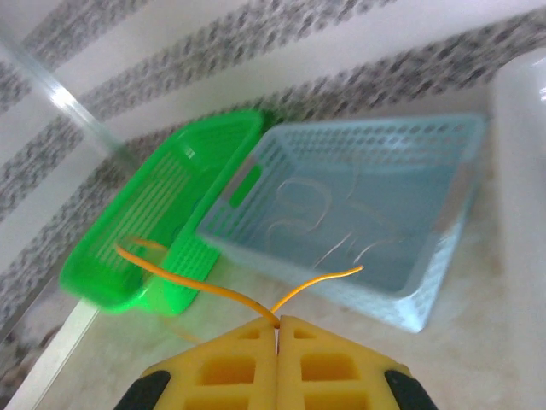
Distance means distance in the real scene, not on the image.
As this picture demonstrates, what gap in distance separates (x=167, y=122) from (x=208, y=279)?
379 millimetres

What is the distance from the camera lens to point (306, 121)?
1.862 feet

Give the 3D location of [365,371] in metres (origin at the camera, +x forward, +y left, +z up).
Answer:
(0.064, -0.018, -0.031)

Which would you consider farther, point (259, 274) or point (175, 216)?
point (175, 216)

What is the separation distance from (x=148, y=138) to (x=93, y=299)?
446 millimetres

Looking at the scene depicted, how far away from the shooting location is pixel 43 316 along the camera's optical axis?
584 millimetres

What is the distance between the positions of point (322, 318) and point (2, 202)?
674 mm

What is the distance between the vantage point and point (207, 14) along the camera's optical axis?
18.94 inches

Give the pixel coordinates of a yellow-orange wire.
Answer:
(190, 282)

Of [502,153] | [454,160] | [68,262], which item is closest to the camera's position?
[502,153]

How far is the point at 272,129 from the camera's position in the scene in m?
0.509

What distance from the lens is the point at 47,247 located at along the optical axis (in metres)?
0.718

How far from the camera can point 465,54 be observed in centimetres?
39.8

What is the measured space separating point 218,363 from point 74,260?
1.868 feet

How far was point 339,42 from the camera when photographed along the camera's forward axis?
444 mm

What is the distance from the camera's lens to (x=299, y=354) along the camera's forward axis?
71 millimetres

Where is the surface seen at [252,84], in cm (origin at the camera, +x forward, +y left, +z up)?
(54.9, 3.5, 20.4)

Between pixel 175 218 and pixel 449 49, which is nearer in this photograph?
pixel 449 49
